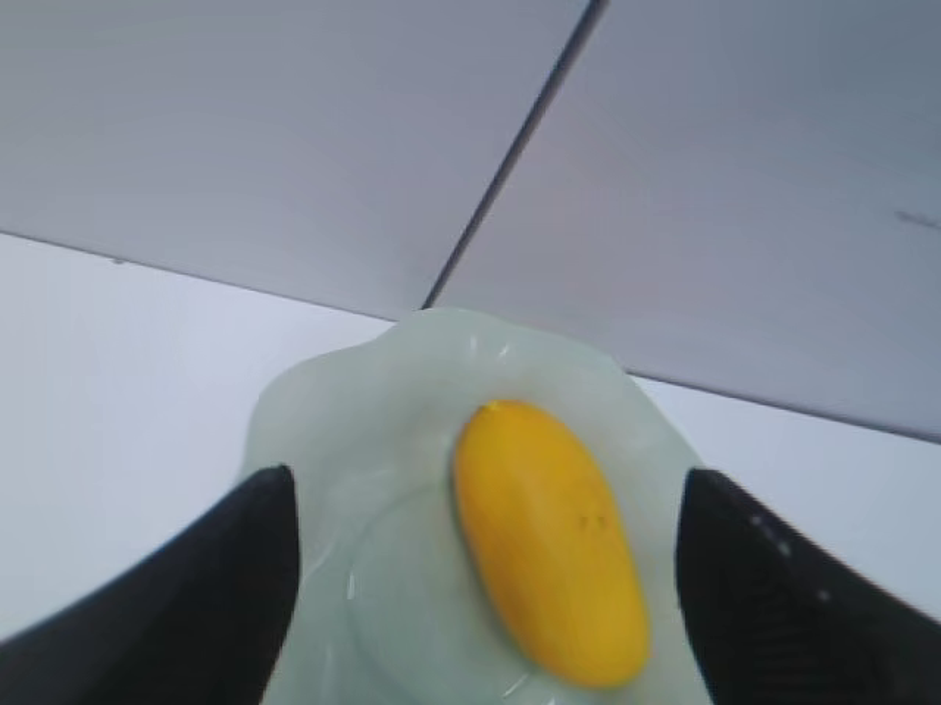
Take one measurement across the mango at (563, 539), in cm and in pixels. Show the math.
True span ≈ 6.1 cm
Endpoints: (478, 570), (620, 520)
Span in the image = √((620 - 478)² + (570 - 520)²) = 151 px
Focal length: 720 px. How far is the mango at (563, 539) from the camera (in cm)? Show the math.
Distance = focal length × true span / span in the image = 720 × 6.1 / 151 = 29.1 cm
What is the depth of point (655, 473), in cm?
31.1
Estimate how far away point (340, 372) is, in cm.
27.7
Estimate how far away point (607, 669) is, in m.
0.281
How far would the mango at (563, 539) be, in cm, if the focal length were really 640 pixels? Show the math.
Distance = focal length × true span / span in the image = 640 × 6.1 / 151 = 25.9 cm
